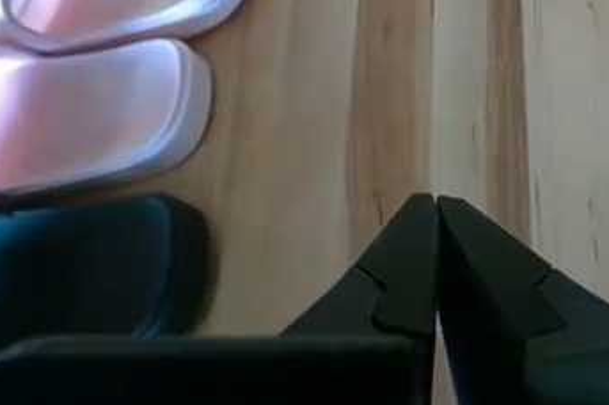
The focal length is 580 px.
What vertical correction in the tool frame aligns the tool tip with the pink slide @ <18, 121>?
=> For the arm to point straight at the pink slide @ <18, 121>, its up/down shift in the gripper's frame is 2.5 in down.
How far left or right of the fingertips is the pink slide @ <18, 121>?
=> 9.6 in to the left to line up with the pink slide @ <18, 121>.
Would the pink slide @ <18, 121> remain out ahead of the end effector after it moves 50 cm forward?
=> no
